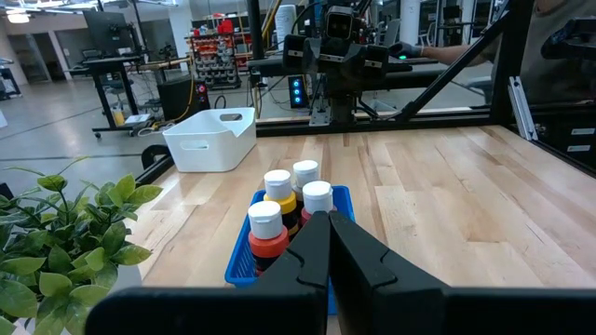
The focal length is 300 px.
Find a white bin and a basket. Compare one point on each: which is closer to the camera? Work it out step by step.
White bin: pixel (209, 142), depth ~ 55.5 cm
Basket: pixel (240, 275), depth ~ 27.4 cm
Comparison: 27.4 < 55.5
Answer: basket
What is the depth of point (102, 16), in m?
3.565
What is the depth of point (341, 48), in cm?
55.3
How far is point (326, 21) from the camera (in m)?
0.540
